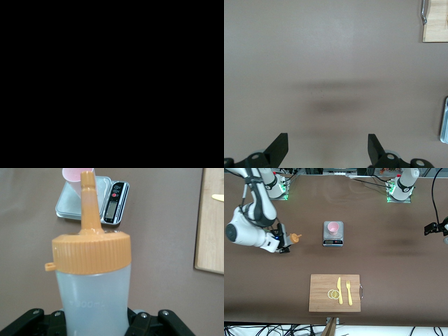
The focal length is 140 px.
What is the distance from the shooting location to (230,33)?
0.481 metres

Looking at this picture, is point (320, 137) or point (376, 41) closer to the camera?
point (376, 41)

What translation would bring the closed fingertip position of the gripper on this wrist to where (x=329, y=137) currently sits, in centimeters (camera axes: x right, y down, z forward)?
(-2.3, 15.6, 41.0)

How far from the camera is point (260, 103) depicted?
54.0cm

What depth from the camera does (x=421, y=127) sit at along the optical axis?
56.5 centimetres

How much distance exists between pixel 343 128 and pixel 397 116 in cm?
22.6

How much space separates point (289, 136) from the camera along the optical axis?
1.879 ft

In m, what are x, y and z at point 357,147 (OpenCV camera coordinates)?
(0.087, 0.268, 0.586)

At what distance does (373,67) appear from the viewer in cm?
51.1

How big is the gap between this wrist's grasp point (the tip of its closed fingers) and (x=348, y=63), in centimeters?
37.5

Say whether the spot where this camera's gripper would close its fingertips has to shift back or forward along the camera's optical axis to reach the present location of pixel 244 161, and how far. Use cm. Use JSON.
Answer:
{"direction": "back", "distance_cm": 6.0}

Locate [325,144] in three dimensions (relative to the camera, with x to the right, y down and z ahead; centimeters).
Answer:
(-5.1, 25.2, 58.2)

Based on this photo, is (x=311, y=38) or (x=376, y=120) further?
(x=376, y=120)

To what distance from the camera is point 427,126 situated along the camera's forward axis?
0.565 meters

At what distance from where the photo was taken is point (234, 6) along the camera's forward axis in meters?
0.461

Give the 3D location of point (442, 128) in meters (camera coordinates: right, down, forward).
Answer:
(0.429, 0.172, 0.546)

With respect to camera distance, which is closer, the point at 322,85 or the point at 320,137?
the point at 322,85

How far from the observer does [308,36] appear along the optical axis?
1.588 ft

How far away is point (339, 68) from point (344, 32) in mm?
131

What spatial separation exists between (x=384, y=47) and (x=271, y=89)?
459 mm

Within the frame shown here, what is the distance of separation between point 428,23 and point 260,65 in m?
0.627

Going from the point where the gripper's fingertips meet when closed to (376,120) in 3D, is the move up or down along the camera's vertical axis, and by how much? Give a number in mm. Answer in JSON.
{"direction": "down", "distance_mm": 81}

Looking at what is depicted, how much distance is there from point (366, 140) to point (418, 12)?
1.735ft

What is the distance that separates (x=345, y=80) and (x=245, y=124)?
1.482 feet

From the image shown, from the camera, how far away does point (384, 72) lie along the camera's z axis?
515 millimetres
